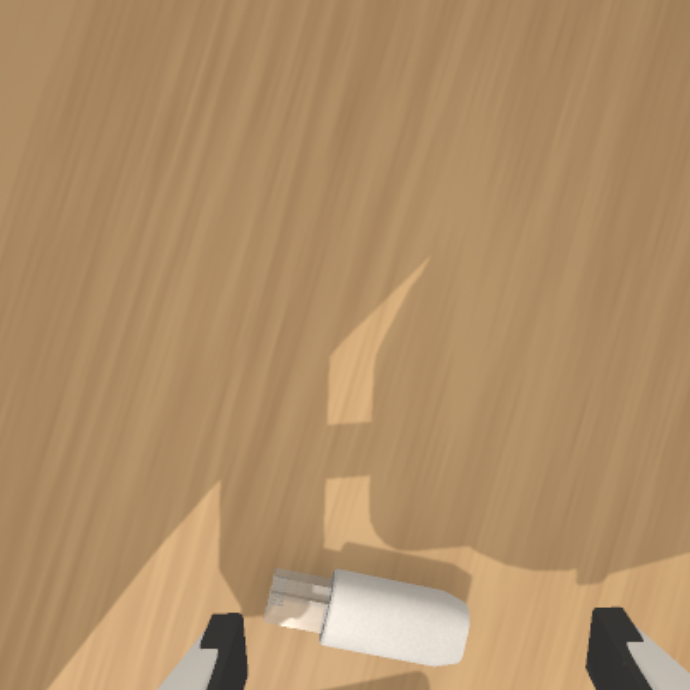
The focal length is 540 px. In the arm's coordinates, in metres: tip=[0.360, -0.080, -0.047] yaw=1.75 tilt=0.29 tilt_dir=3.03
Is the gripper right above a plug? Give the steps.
Plug: pixel (371, 615)
Where the gripper would land: (413, 629)
Gap right in the image ≈ -0.010 m
Gap up in the image ≈ 0.004 m
Image right, in the arm's axes = (cos(yaw), sin(yaw)) = (cos(1.75), sin(1.75)) = (-0.178, 0.984)
Image up, in the arm's axes = (-sin(yaw), cos(yaw)) = (-0.984, -0.178)
Move = gap right × image right + gap up × image up = -0.010 × (-0.178, 0.984) + 0.004 × (-0.984, -0.178) = (-0.002, -0.011) m
Target = tip + move = (0.360, -0.080) + (-0.002, -0.011) = (0.358, -0.091) m
Length of the move = √((-0.002)² + (-0.011)²) = 0.011 m
Lined up (within 0.02 m)? 0.011 < 0.02, so yes
